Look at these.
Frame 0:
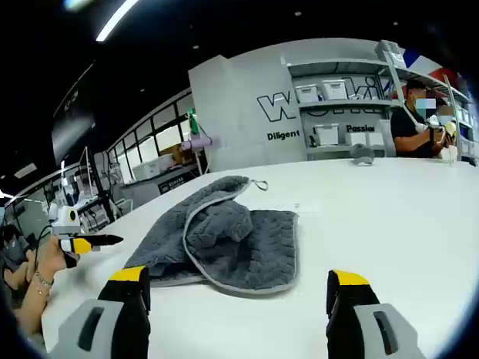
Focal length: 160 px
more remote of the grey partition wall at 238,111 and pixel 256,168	The grey partition wall at 238,111
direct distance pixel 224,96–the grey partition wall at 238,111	0.4 m
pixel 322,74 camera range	1.8 m
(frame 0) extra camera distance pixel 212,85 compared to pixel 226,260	2.3 m
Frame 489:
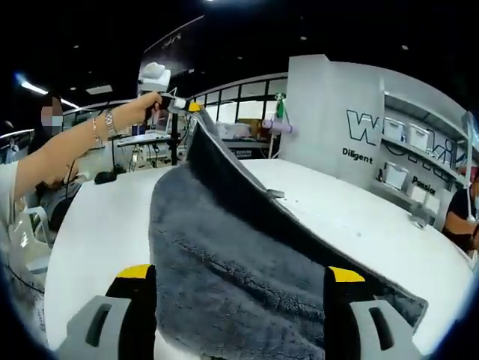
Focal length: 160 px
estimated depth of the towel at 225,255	0.2 m
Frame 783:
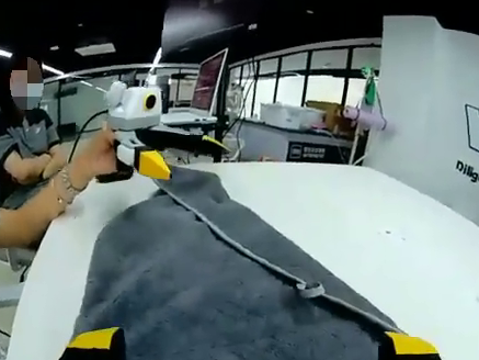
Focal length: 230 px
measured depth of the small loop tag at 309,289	0.2 m
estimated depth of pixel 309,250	0.3 m
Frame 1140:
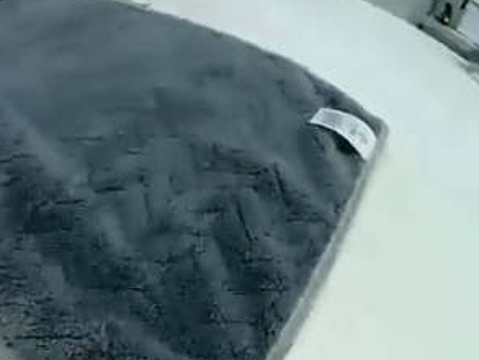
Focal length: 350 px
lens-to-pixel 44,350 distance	0.1 m
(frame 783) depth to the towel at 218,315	0.2 m
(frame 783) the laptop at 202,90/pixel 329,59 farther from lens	Pixel 329,59
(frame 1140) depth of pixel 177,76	0.3 m
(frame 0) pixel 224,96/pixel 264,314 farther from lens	Pixel 224,96
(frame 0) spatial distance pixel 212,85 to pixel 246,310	3.0 m
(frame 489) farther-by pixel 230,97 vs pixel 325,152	2.0 m
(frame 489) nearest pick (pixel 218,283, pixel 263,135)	Pixel 218,283
